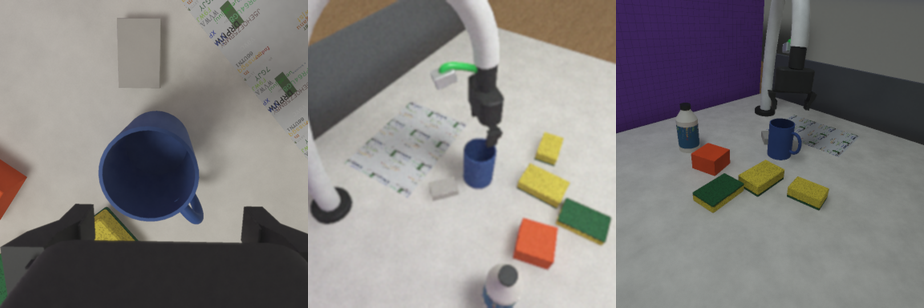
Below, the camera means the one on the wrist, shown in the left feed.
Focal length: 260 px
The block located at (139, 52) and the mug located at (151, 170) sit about 128 mm from each other.
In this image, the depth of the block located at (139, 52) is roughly 253 mm.
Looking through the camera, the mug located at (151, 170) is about 303 mm away.
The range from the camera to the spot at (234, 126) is 287 mm.
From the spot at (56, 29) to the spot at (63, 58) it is 28 mm.
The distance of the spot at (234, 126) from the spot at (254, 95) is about 38 mm.
